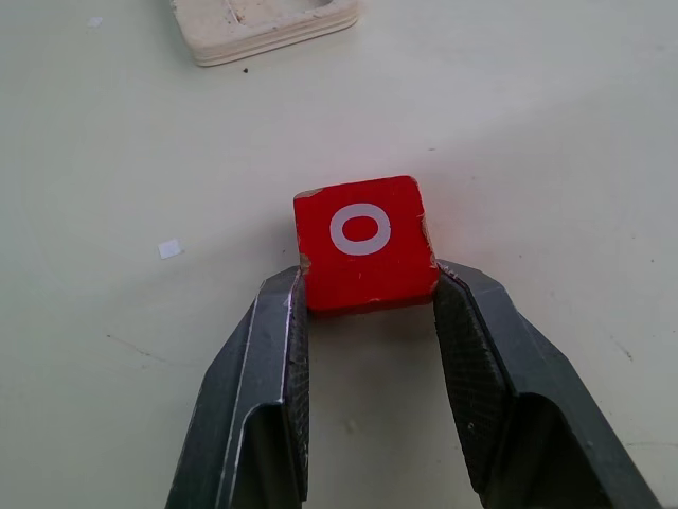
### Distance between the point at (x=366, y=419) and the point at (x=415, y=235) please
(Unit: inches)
about 1.7 in

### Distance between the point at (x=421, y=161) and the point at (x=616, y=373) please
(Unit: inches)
about 2.9 in

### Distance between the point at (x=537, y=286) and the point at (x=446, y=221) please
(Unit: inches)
about 1.1 in

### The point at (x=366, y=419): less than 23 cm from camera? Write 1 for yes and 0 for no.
1

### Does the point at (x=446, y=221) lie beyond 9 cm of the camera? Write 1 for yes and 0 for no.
1

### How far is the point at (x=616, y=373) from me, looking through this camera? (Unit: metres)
about 0.097 m

